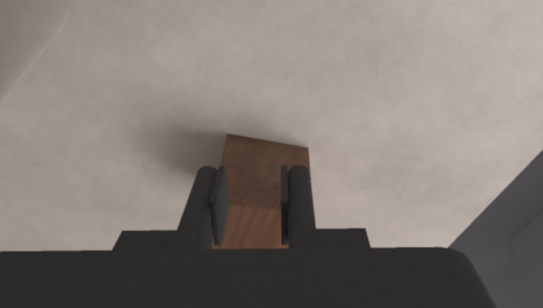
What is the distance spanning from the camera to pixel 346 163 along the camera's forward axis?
23.0cm

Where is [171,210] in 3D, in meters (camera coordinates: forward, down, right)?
(0.268, 0.038, -0.069)

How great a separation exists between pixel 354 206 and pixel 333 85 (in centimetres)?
10.4

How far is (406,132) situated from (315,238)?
0.143m

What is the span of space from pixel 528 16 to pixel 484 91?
4.1 cm

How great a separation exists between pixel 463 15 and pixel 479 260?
2341 mm

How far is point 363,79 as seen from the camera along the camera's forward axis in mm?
186

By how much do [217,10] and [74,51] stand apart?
7.0 cm

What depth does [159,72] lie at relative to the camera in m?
0.185

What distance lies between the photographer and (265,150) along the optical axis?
210 millimetres

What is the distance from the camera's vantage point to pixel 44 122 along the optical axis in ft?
0.691

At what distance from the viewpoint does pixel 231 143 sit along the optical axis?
20.8 cm

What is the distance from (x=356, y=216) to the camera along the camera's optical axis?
10.64 inches

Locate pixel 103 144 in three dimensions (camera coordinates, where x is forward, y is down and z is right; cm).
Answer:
(22.2, -0.5, -9.5)

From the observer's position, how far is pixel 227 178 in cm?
19.2

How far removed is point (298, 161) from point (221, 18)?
0.281ft

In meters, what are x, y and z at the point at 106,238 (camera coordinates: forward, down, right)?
(0.295, 0.062, -0.123)

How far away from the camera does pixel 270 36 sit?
17.0cm
